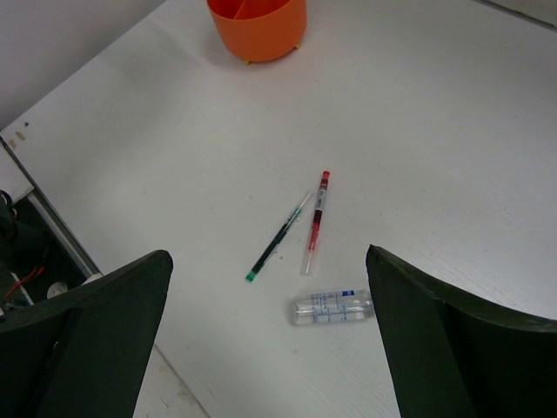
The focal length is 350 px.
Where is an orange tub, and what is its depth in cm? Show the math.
Location: (259, 30)
Edges: (218, 31), (304, 31)
Size in the image = 304 - 218 = 86 px
True size: about 13.2 cm
Distance from the camera = focal length * true size / size in the image = 350 * 13.2 / 86 = 53.7 cm
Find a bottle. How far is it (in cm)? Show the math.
Location: (346, 305)
Edges: (331, 291), (334, 322)
Size in the image = sqrt((334 - 331)^2 + (322 - 291)^2) = 31 px
True size: about 3.4 cm
Distance from the camera = focal length * true size / size in the image = 350 * 3.4 / 31 = 38.4 cm
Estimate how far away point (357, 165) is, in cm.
46.4
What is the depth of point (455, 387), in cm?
7.4
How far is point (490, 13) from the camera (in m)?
0.529
